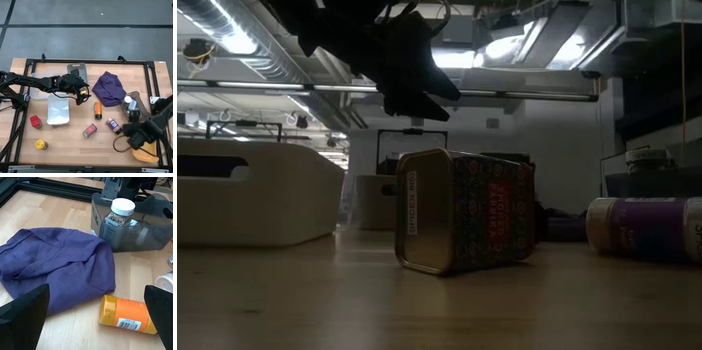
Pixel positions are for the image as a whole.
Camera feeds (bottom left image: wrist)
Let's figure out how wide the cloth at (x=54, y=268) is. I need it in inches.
9.0 inches
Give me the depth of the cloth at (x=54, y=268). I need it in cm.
30.8 centimetres
